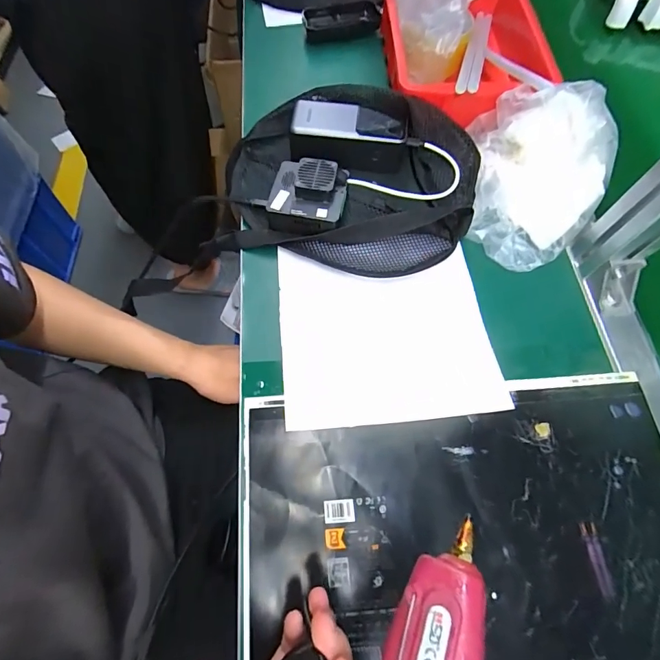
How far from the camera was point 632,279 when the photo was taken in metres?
0.42

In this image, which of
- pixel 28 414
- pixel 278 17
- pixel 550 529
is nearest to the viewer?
pixel 28 414

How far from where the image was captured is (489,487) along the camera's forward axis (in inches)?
14.26

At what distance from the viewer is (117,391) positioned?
1.515 ft

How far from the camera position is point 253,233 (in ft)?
1.48

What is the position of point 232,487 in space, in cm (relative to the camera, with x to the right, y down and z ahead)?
(-12.2, 19.2, 52.6)

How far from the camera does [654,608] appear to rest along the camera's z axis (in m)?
0.34

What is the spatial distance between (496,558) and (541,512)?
0.05 m

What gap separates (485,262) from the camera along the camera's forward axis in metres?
0.47

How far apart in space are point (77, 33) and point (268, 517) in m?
0.86

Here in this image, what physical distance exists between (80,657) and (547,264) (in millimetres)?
544

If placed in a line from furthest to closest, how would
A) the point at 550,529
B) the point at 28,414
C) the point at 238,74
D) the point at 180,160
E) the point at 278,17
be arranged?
the point at 180,160 → the point at 238,74 → the point at 278,17 → the point at 550,529 → the point at 28,414

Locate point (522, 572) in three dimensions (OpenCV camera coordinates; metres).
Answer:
(0.145, 0.182, 0.339)

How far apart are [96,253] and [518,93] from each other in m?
1.34

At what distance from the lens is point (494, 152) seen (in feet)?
1.52

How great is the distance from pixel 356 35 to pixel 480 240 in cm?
37.1

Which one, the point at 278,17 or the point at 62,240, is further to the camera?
the point at 62,240

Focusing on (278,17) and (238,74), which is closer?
(278,17)

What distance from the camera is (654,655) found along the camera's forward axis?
0.33 meters

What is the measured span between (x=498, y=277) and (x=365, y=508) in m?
0.28

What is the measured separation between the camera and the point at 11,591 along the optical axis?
230 millimetres

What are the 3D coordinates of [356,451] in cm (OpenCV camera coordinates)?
(2.1, 10.2, 36.5)

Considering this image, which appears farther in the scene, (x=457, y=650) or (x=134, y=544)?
(x=134, y=544)
